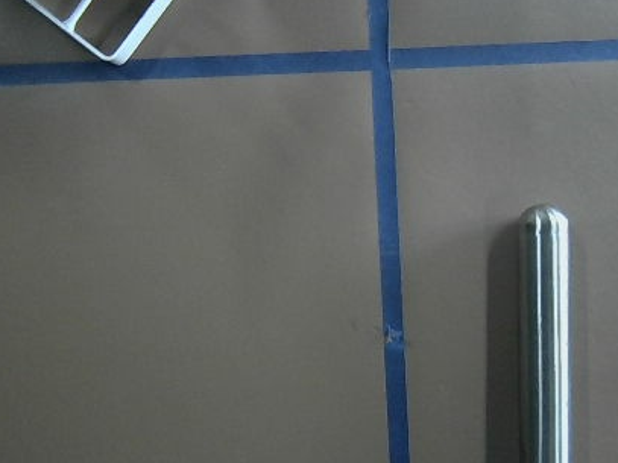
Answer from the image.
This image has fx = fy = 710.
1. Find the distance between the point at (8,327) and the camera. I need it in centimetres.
Approx. 35.0 centimetres.
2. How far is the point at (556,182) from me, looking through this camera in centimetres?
Approx. 33.1 centimetres.
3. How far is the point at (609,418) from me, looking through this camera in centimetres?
Approx. 33.7 centimetres.
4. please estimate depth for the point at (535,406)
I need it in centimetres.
Approx. 32.3 centimetres.
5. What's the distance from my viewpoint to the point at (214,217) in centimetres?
Approx. 34.2 centimetres.
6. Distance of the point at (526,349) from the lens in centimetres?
Approx. 32.6 centimetres.
